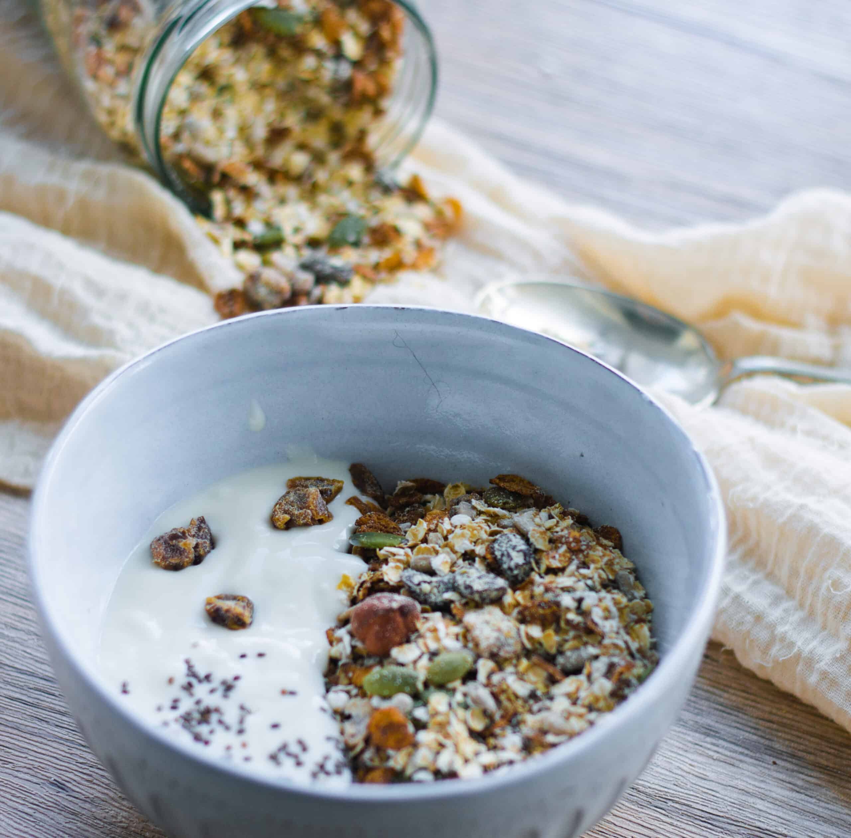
Question: How far away from the viewer does the bowl rim near (436, 788) sit? A rough figure will do.
Answer: 254 mm.

Question: How far off is the hazelnut near (384, 621) from point (642, 485)? A rough figure will do.
Answer: 68 mm.

Question: What depth would a depth sensor at the camera report for the hazelnut near (384, 621)? A rough figure will do.
Answer: 313 mm.

Question: Less than 200 mm from the camera: is that where the green pumpkin seed near (391, 681) is? Yes or no?
Answer: No.

Question: how far away is point (642, 485) from the camera in this shot
A rough figure will do.
Answer: 331 mm.

Question: i need the depth for point (410, 412)
A rough figure will do.
Answer: 368 mm.

Question: What's the camera's distance to point (267, 622)? A rough figure will do.
Answer: 324 mm.

